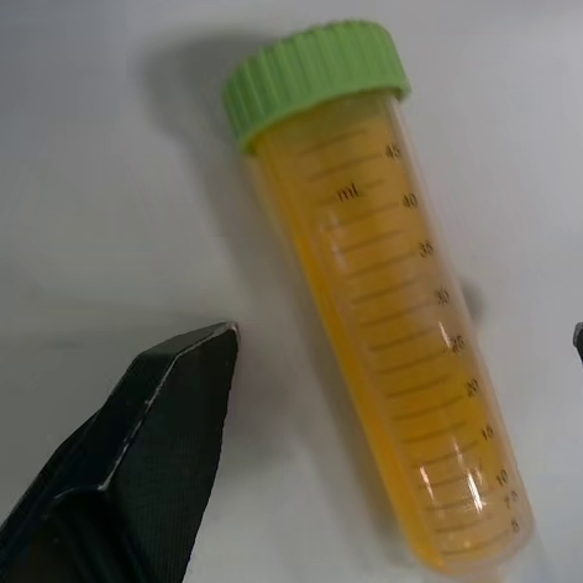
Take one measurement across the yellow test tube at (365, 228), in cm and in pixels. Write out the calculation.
True size ≈ 12.0 cm
Edge pixels: (293, 35), (493, 566)
Apparent size = √((493 − 293)² + (566 − 35)²) = 567 px
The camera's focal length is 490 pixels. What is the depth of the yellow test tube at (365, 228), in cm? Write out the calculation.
Depth = focal length × true size ÷ apparent size = 490 × 12.0 ÷ 567 = 10.4 cm
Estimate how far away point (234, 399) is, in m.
0.112
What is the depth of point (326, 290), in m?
0.104
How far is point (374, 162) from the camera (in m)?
0.098
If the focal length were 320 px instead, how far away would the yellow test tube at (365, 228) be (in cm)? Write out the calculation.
Depth = focal length × true size ÷ apparent size = 320 × 12.0 ÷ 567 = 6.8 cm
